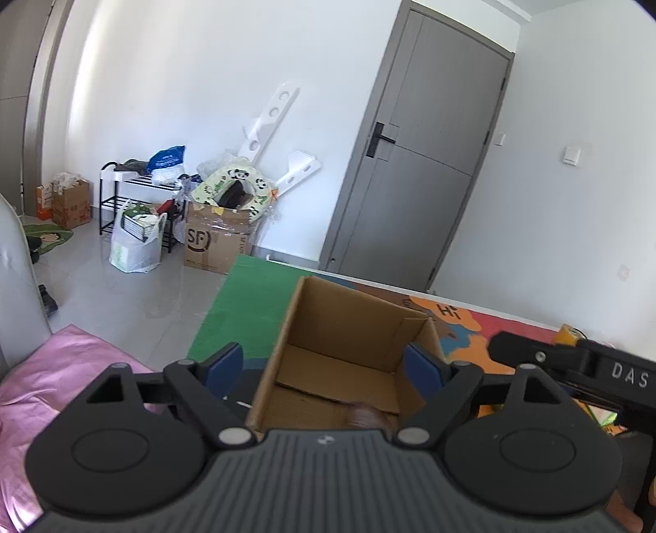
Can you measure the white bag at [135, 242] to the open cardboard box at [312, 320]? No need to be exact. It comes to 1.5 m.
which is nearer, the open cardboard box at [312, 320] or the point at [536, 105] Looks like the open cardboard box at [312, 320].
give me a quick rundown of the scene Indoor room with white walls, seen past a black gripper in the foreground. An open box sits on a colourful surface just beyond it, with shiny fabric off to the left. Further back there's a rack with bags and boxes around it, near a closed door.
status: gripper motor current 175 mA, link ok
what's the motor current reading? 175 mA
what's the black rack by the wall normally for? It's normally used for storing shoes or other small household items.
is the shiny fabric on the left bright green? No, the shiny fabric on the left is pink.
